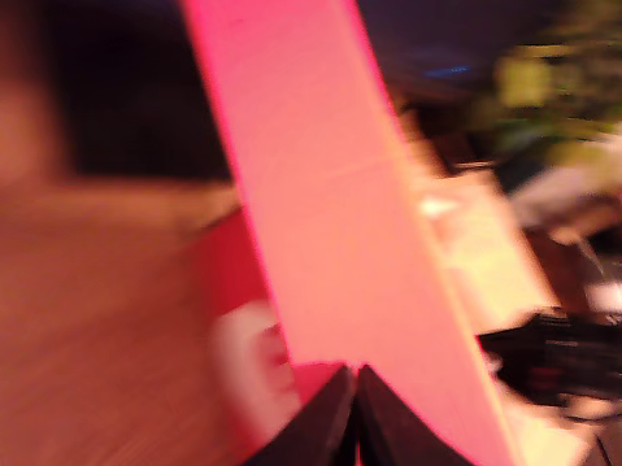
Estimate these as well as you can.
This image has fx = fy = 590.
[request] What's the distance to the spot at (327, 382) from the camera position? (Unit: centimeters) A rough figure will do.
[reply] ~12 cm
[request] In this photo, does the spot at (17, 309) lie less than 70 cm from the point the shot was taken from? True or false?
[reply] True
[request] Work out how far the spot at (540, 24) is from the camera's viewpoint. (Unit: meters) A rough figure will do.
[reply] ~0.56 m
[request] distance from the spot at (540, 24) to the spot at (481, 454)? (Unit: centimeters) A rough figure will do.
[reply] ~53 cm
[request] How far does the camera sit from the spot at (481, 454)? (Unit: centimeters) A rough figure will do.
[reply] ~12 cm
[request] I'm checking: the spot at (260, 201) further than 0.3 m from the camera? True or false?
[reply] False
